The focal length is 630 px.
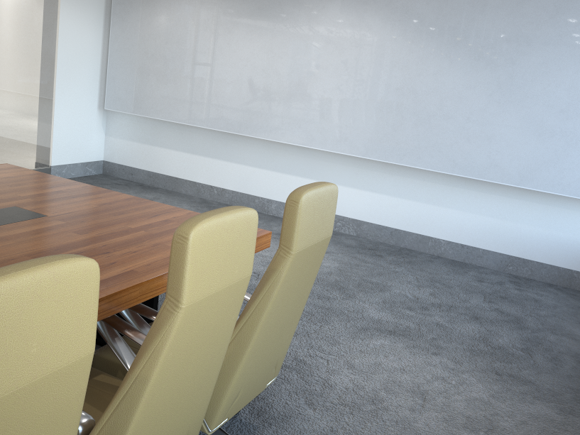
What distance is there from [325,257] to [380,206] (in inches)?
49.4

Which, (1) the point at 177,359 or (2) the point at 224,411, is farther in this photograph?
(2) the point at 224,411

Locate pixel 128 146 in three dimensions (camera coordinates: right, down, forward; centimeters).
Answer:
(-231, -102, 894)

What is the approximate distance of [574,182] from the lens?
6.33 m

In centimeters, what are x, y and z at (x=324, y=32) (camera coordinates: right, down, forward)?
(40, -213, 719)

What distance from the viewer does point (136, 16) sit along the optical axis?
8.28 m

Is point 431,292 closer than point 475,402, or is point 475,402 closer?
point 475,402

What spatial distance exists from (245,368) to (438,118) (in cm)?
474

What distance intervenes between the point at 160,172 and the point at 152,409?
6.96 metres

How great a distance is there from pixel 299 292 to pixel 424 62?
14.9 feet

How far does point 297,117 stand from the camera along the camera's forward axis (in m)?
7.51

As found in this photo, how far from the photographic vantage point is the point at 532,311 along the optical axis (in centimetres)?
582

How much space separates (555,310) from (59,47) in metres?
6.54

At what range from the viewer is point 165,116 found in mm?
8329

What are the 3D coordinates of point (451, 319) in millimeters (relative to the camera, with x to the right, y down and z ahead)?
(1355, 855, 5343)

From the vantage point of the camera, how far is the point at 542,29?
20.4 ft

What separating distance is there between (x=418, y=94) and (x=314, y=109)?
1.24 m

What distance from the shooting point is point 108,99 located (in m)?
8.70

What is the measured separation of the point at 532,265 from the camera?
683 cm

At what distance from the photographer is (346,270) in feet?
20.6

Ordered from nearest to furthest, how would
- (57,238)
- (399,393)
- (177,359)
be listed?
(177,359), (57,238), (399,393)

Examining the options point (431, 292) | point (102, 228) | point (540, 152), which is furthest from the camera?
point (540, 152)

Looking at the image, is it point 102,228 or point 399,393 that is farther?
point 399,393
